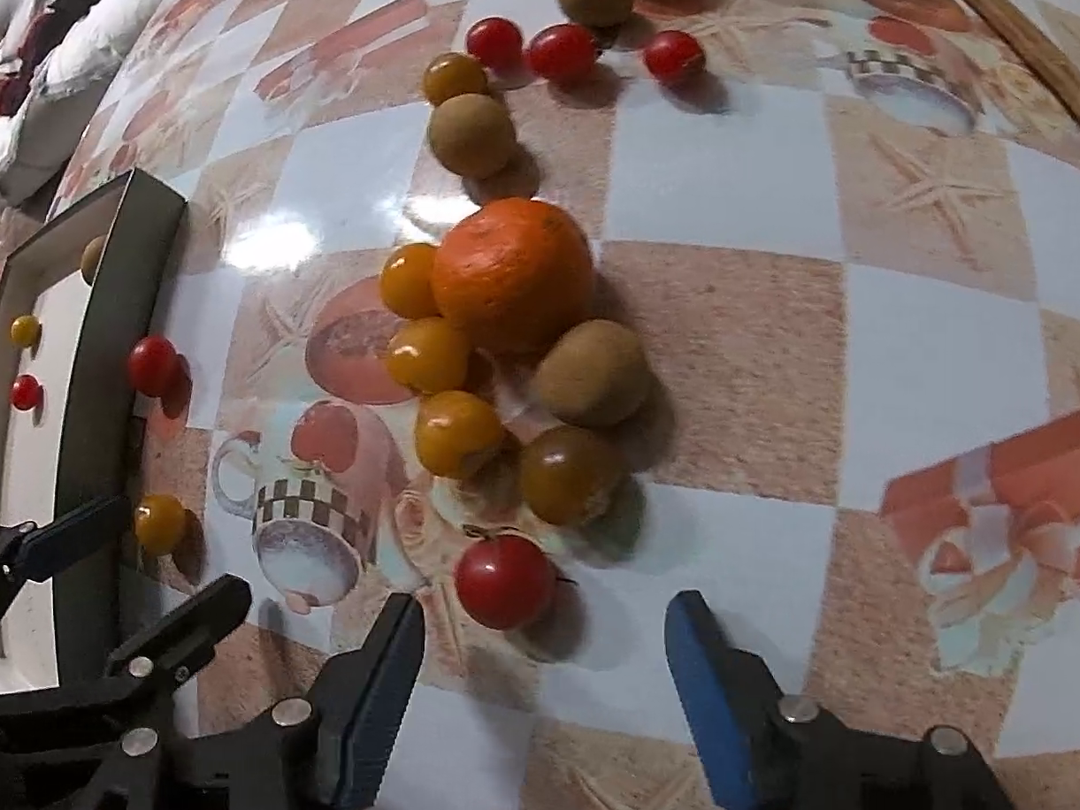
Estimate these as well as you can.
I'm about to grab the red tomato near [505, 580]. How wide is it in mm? Roughly 23 millimetres
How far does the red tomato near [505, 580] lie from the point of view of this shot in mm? Roughly 117 millimetres
